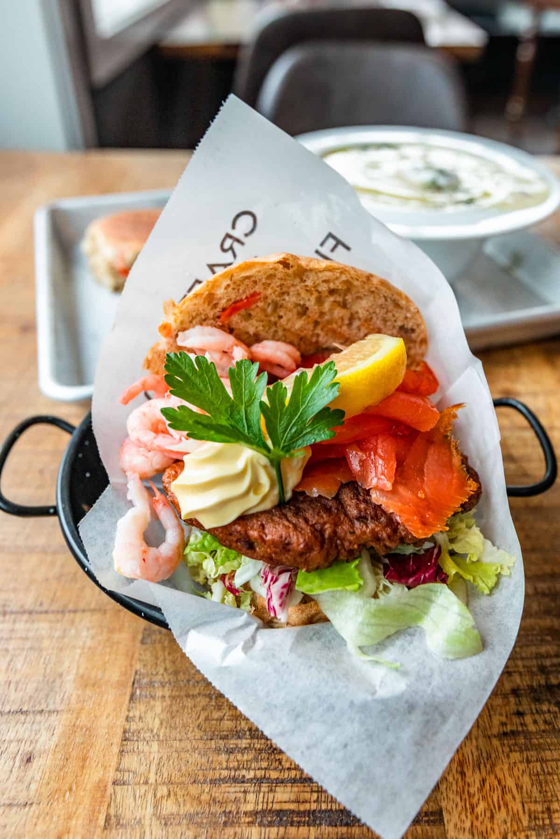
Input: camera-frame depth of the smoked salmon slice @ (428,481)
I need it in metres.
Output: roughly 0.35m
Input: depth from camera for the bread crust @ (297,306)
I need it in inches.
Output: roughly 15in
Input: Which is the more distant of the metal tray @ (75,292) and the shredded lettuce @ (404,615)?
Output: the metal tray
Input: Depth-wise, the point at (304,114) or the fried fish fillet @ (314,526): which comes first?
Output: the fried fish fillet @ (314,526)
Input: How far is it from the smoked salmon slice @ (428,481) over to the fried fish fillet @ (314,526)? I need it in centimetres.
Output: roughly 5cm
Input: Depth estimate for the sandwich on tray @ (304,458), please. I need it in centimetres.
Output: roughly 34cm
